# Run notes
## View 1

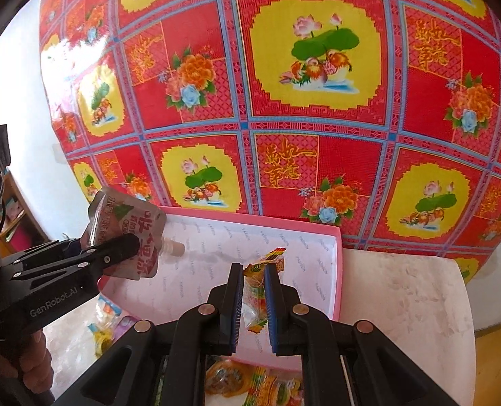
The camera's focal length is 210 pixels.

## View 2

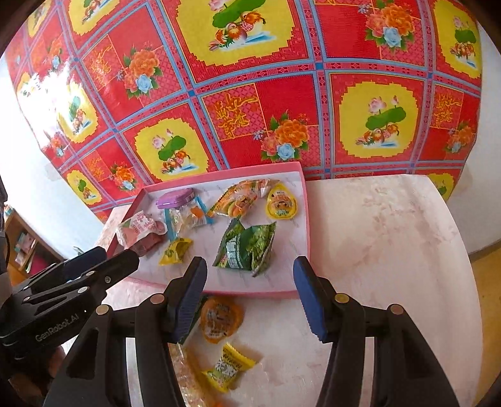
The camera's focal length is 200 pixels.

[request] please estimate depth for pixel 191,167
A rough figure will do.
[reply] 29 cm, roughly.
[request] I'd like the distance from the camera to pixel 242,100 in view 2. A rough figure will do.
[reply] Roughly 21 cm.
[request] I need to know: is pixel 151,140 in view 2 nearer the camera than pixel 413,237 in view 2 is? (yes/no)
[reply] No
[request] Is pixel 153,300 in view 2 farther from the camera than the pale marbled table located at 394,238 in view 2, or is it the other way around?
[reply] The pale marbled table located at 394,238 in view 2 is more distant.
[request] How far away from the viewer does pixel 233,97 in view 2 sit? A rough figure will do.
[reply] 20 cm or so.
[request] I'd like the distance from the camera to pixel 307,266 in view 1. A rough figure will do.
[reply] Roughly 24 cm from the viewpoint.
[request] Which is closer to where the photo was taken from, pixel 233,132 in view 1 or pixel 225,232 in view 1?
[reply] I'd say pixel 233,132 in view 1.
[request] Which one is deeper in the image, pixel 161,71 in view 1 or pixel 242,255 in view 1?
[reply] Pixel 242,255 in view 1, it's more distant.
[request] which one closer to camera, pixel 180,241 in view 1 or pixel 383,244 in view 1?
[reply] The nearer one is pixel 383,244 in view 1.
